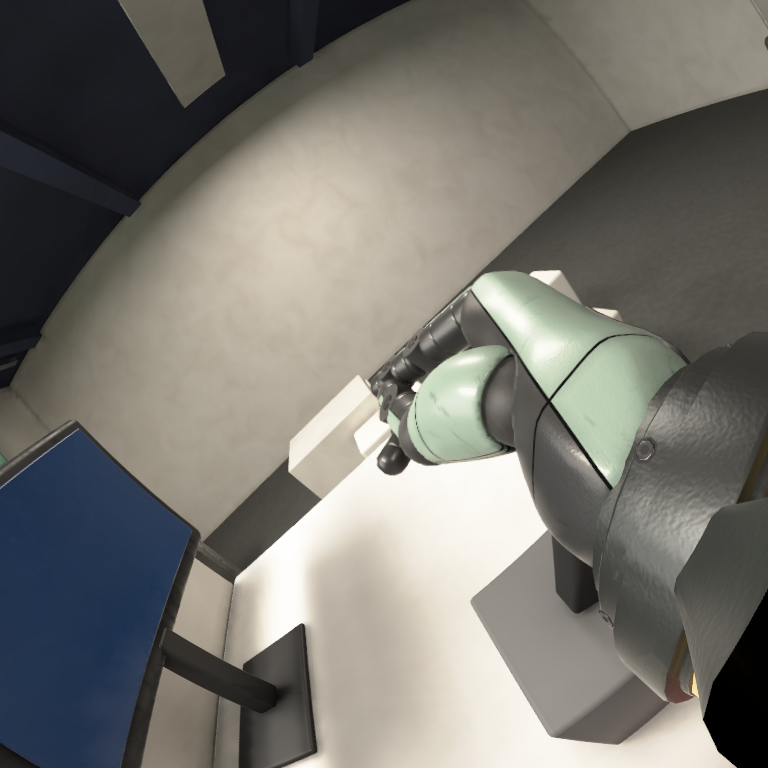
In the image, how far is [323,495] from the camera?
2.120m

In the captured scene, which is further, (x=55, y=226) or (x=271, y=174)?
(x=271, y=174)

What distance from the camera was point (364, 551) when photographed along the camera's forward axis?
658mm

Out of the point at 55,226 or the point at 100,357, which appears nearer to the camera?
the point at 55,226

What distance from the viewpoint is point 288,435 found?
4.238 metres

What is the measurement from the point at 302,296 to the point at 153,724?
12.639 feet

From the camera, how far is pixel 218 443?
4.093m

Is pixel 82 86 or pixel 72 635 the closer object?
pixel 72 635

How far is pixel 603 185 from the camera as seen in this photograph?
3434 mm

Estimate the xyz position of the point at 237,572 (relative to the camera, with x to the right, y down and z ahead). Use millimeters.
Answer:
(-999, 1285, 2376)

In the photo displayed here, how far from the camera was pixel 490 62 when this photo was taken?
3675 millimetres

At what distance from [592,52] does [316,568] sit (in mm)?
6371

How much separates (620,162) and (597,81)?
1778 mm

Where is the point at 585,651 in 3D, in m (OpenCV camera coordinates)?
(0.113, 0.150, 0.167)

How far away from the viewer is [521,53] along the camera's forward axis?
3700 millimetres

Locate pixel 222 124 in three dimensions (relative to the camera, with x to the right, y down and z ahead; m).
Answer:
(-1.699, -2.730, 3.324)

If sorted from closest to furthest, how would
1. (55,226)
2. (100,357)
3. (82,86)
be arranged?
(82,86)
(55,226)
(100,357)

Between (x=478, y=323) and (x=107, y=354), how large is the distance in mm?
4645

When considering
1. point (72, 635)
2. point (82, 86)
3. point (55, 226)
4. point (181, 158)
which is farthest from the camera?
point (181, 158)

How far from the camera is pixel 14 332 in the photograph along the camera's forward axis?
8.932ft

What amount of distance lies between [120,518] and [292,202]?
3827mm

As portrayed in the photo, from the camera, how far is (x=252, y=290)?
12.531 feet

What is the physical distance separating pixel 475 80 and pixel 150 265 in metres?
4.270
